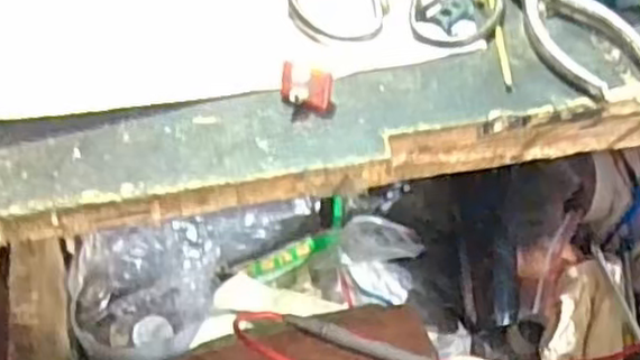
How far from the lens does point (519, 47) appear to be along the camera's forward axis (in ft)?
1.29

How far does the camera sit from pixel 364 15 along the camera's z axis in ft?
1.33

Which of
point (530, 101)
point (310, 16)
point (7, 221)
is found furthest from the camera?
point (310, 16)

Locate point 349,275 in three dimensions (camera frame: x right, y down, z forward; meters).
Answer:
(0.018, 0.057, 0.478)

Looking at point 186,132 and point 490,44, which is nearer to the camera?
point 186,132

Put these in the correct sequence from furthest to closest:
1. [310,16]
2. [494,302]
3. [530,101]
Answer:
[494,302], [310,16], [530,101]

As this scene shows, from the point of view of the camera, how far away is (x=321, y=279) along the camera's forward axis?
484mm

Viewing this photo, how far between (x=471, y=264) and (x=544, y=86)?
140 millimetres

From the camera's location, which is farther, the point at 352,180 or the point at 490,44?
the point at 490,44

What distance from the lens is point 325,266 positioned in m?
0.48

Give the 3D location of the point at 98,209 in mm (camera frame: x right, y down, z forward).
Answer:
(-89, 12, 326)

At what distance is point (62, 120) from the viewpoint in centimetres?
36.0

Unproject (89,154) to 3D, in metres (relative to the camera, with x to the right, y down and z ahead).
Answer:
(-0.097, -0.011, 0.345)

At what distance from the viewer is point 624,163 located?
49.1cm

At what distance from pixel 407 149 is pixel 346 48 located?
6.5 cm

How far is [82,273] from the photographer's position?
0.47m

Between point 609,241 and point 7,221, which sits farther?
point 609,241

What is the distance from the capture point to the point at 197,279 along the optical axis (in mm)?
456

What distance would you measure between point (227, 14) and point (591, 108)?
0.19 metres

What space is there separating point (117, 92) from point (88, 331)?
0.497 feet

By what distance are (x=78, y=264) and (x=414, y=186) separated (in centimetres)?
21.2

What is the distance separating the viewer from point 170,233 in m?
0.46

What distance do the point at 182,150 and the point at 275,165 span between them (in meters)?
0.04
